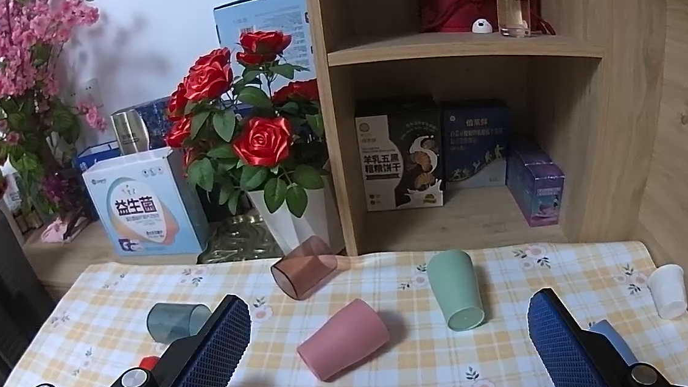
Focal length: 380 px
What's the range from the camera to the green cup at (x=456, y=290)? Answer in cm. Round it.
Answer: The depth is 50cm.
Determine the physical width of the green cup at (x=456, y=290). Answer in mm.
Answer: Around 64mm, I'd say.
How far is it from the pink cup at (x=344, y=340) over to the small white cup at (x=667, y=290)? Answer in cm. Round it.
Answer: The distance is about 47cm.
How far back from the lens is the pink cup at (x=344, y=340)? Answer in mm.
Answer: Estimated at 436mm.
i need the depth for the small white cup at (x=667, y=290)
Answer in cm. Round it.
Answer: 43cm, roughly.
